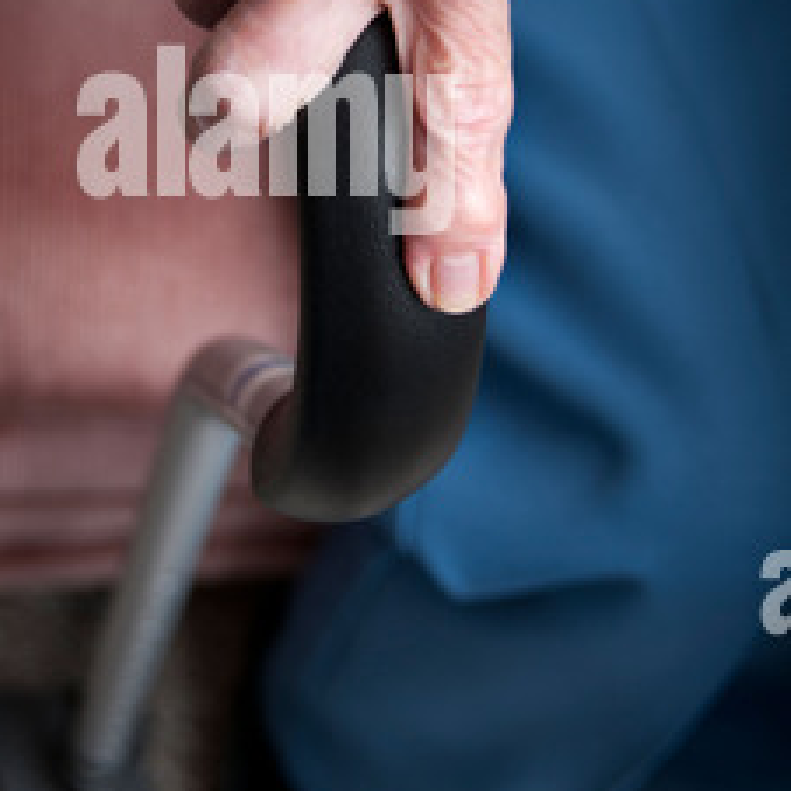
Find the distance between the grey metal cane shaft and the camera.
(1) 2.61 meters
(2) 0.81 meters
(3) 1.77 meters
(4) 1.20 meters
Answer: 4
